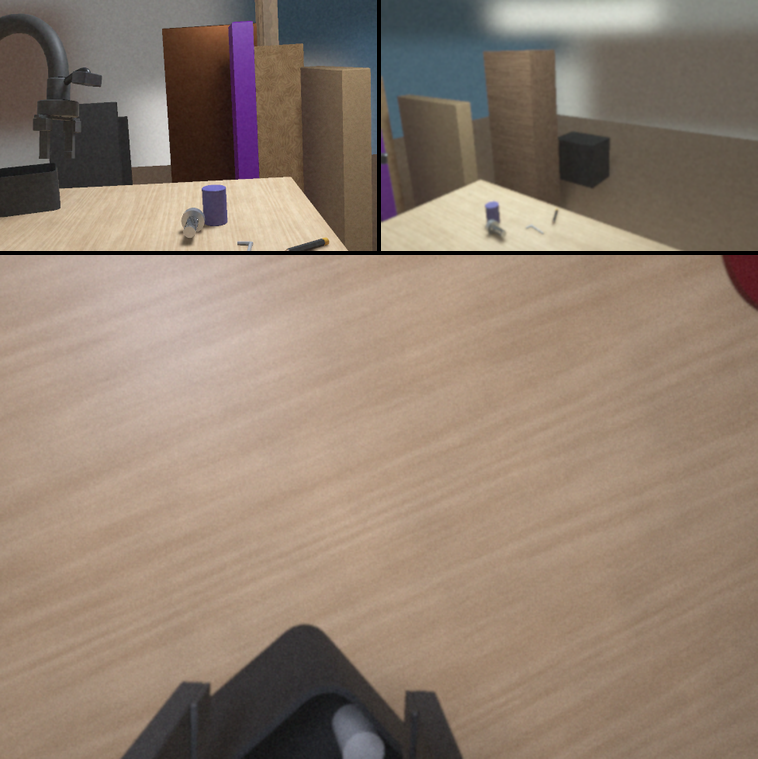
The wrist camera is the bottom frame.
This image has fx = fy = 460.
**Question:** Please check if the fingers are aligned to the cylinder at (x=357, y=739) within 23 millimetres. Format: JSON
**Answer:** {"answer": false}

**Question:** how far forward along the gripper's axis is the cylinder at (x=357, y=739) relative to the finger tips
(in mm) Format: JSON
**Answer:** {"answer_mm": 73}

